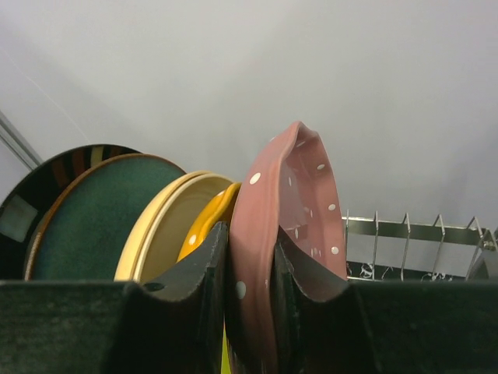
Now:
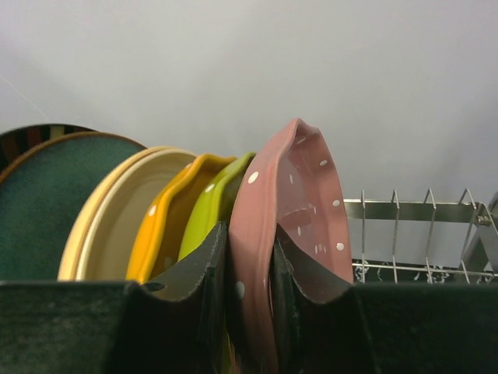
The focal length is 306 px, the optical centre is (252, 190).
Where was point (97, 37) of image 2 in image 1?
[123, 46]
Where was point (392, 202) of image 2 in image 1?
[403, 223]
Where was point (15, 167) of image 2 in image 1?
[69, 193]
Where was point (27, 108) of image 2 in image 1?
[49, 108]
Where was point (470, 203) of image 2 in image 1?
[476, 229]
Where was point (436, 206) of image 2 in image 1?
[445, 229]
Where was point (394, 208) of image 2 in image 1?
[405, 228]
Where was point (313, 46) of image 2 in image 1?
[333, 65]
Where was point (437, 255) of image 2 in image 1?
[440, 264]
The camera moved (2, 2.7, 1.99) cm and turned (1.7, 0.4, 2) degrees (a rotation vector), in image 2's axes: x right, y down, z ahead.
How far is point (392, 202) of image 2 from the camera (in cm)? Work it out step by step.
In image 1: (403, 223)
Lens distortion: small
Without the rotation = (403, 223) rotated by (-1.7, -0.4, -2) degrees = (402, 227)
Shift in y = 227 - 202 = 25 px
Pixels from centre = 227 - 190 = 37 px
Depth = (focal length * move down - pixels from centre * move ahead) / shift = (306 * 2.7 - 37 * 1.99) / 25 = (826.2 - 73.63) / 25 = 752.57 / 25 = 30.1 cm
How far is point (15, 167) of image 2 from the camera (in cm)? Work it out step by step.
In image 1: (69, 193)
Lens distortion: small
Without the rotation = (69, 193) rotated by (-1.7, -0.4, -2) degrees = (66, 209)
Shift in x = 66 - 15 = 51 px
Pixels from centre = 66 - 252 = -186 px
Depth = (focal length * move right - pixels from centre * move ahead) / shift = (306 * 2 - (-186) * 1.99) / 51 = (612 - (-370.14)) / 51 = 982.14 / 51 = 19.3 cm
